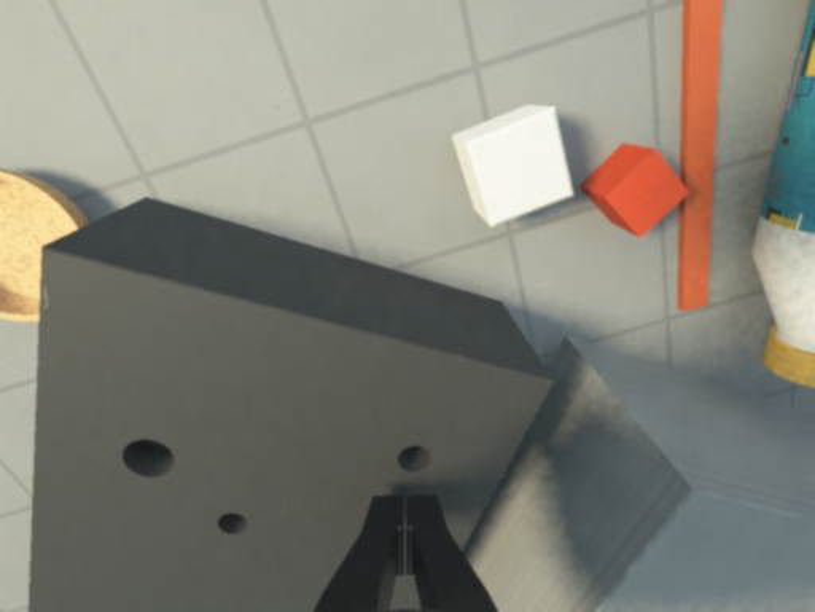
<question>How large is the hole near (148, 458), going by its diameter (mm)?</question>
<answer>15</answer>
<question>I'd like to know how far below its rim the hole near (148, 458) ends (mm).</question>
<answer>12</answer>
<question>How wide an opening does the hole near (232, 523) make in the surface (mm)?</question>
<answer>10</answer>
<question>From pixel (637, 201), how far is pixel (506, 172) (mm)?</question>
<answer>49</answer>
